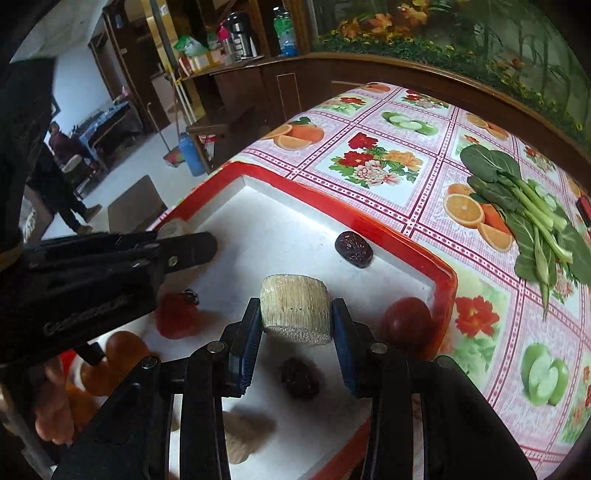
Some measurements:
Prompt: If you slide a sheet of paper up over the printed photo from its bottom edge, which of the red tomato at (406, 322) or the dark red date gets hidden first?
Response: the red tomato

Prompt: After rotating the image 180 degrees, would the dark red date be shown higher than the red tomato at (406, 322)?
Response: no

